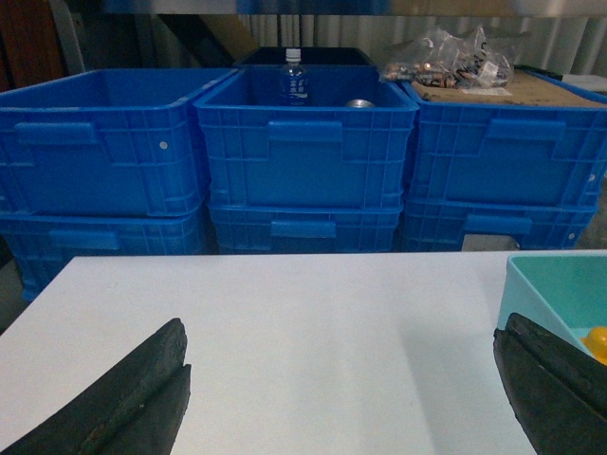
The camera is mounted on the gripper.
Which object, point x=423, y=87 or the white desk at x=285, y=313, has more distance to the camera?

That's point x=423, y=87.

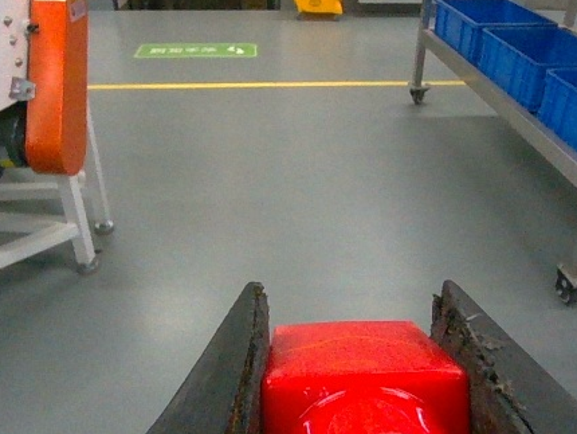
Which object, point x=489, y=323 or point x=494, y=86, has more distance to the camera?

That's point x=494, y=86.

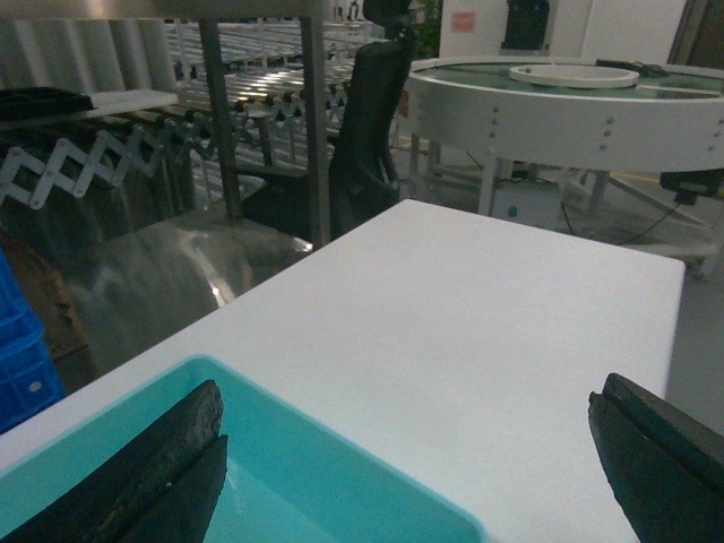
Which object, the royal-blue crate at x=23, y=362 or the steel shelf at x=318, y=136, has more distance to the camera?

That's the steel shelf.

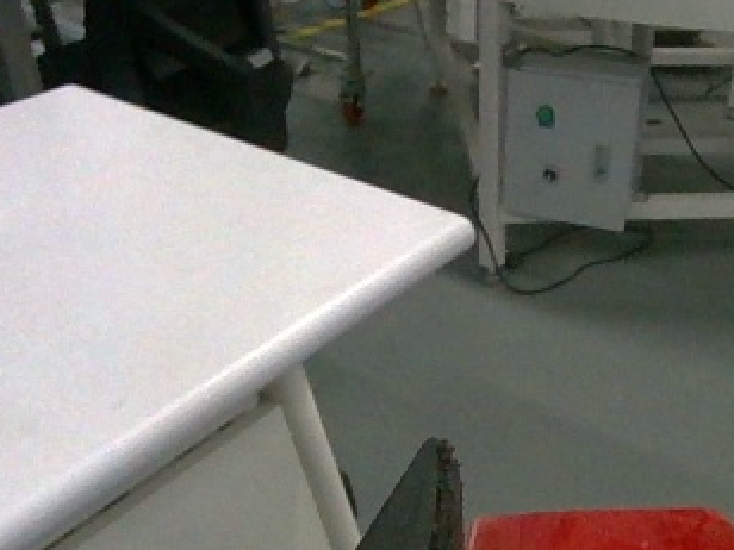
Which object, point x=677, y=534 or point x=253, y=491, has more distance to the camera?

That's point x=253, y=491.

